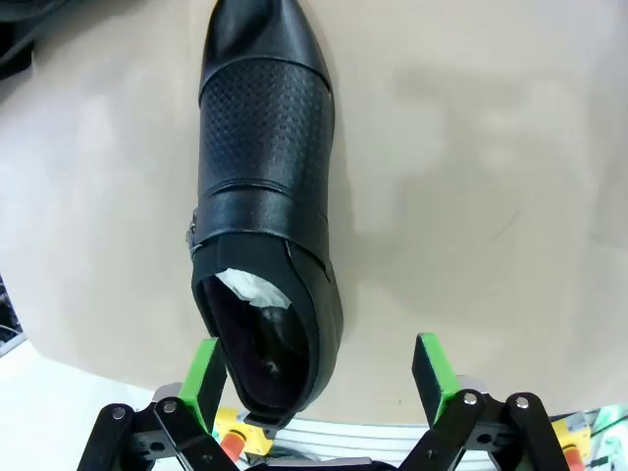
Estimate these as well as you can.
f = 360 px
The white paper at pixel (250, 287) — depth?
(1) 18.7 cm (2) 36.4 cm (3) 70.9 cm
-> (1) 18.7 cm
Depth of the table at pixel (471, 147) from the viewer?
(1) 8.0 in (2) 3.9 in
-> (1) 8.0 in
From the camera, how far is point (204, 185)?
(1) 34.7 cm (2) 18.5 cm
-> (2) 18.5 cm
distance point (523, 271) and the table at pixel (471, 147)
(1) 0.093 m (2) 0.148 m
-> (1) 0.093 m
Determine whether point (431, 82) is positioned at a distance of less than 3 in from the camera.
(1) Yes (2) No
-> (2) No
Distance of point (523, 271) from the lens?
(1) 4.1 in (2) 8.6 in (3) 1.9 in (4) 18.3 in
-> (2) 8.6 in
